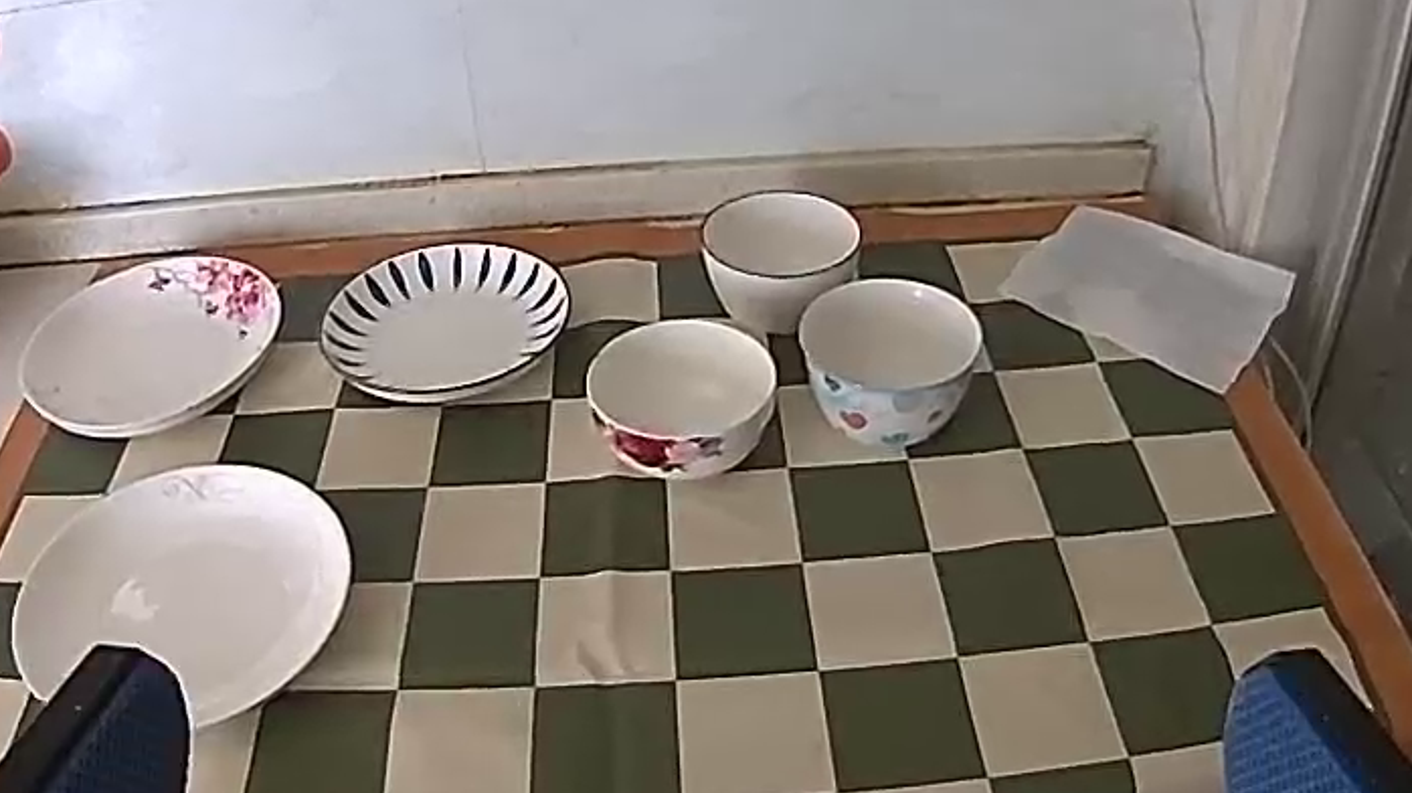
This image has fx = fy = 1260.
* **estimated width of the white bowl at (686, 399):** 11.7 cm
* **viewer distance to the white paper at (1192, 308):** 86.3 cm
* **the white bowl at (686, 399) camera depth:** 78.6 cm
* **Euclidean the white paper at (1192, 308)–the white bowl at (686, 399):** 37.6 cm
